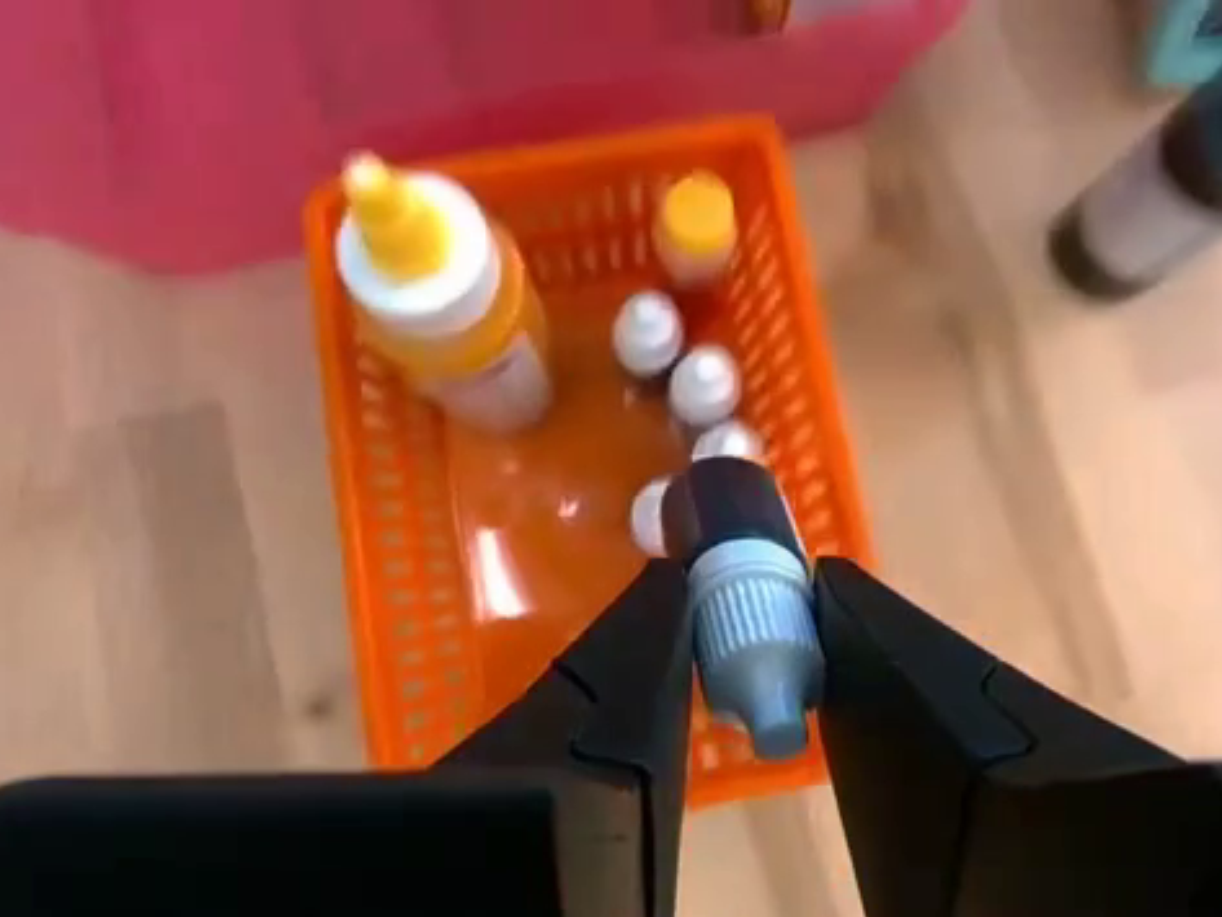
### Next: the yellow bottle at (430,267) or the orange basket, which is closer to the camera?
The yellow bottle.

### Looking at the tiny white-capped bottle at (706,373), how wide is it in mm?
20 mm.

### Estimate how far the yellow bottle at (430,267) lies from the orange basket at (453,654) in the physical scene. Give it in mm.
110 mm.

